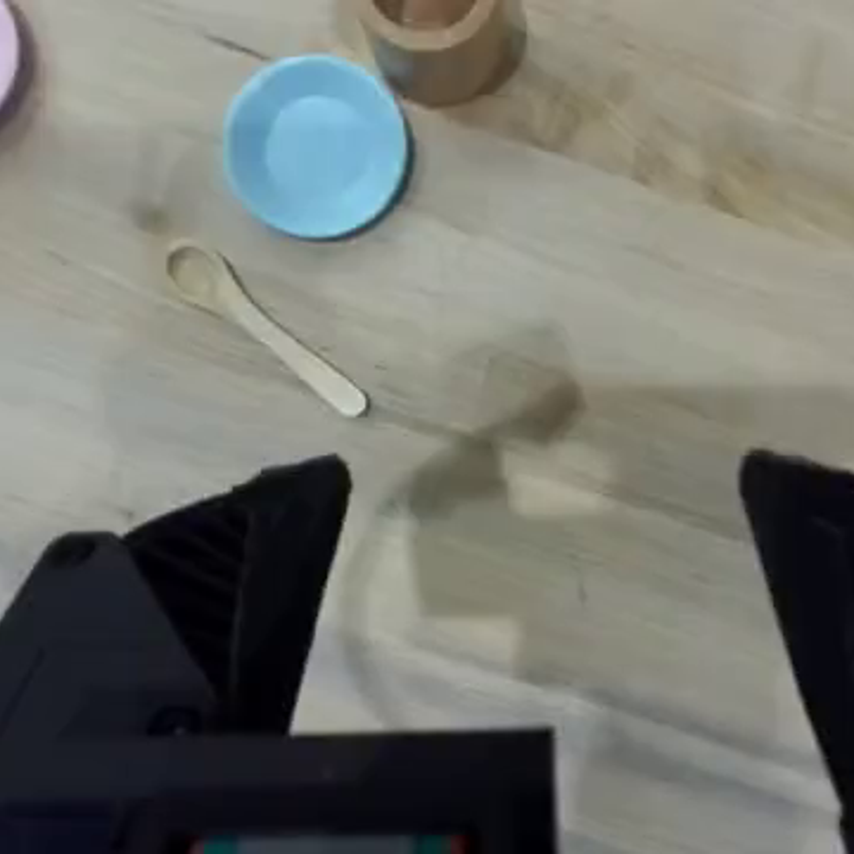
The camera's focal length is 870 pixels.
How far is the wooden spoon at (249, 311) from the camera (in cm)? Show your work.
True span: about 11.2 cm
Endpoints: (164, 250), (368, 397)
Span in pixels = sqrt((368 - 164)^2 + (397 - 250)^2) = 251 px
Depth = focal length * true span / span in pixels = 870 * 11.2 / 251 = 38.8 cm
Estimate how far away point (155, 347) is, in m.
0.383
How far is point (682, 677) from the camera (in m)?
0.387
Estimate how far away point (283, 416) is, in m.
0.384
